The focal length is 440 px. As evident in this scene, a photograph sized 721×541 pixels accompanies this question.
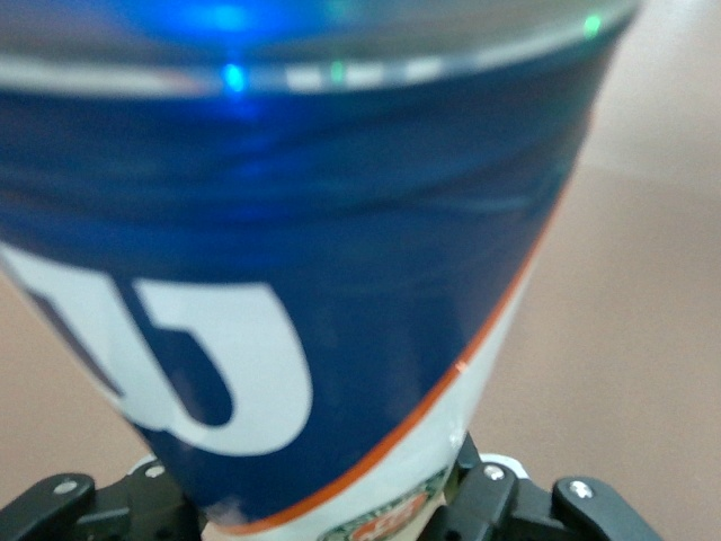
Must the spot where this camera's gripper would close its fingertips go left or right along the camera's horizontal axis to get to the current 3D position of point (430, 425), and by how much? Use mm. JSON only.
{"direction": "right", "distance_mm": 31}

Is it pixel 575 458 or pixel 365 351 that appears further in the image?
pixel 575 458

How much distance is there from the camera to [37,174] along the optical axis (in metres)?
0.149

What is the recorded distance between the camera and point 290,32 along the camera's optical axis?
20.8cm

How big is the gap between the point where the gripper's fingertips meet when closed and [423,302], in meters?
0.063

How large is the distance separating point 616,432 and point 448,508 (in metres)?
0.175

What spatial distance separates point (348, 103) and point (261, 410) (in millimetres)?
139

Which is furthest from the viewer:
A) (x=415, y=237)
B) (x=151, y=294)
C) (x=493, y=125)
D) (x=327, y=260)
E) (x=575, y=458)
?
(x=493, y=125)

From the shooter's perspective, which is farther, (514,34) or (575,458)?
(514,34)

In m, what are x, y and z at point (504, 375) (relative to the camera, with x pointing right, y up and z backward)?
(0.077, -0.056, -0.241)

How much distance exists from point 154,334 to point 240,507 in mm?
51

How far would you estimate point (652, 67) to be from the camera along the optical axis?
1.683ft

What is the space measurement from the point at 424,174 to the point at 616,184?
0.789 ft

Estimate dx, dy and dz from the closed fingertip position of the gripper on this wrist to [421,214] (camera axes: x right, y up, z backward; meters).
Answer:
(0.036, 0.089, -0.030)

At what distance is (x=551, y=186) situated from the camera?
301 millimetres

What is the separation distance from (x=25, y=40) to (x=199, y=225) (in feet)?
0.356

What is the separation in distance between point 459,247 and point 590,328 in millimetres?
118

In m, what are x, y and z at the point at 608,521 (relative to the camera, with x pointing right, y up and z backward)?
(0.052, -0.052, -0.092)

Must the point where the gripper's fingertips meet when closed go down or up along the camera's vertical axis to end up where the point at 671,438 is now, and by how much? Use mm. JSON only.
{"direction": "down", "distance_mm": 21}

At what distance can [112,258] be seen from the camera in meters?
0.139

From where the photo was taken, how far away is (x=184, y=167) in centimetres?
15.7

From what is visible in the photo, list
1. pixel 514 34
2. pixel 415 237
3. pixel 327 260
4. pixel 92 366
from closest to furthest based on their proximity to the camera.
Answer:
pixel 327 260 → pixel 415 237 → pixel 92 366 → pixel 514 34

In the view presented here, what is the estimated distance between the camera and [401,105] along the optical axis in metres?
0.209

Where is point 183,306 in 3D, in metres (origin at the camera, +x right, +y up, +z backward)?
(-0.051, -0.009, -0.123)

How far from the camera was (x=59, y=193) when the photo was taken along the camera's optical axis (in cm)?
14.8

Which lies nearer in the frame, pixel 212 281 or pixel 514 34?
pixel 212 281

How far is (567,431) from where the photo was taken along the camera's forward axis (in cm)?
22.1
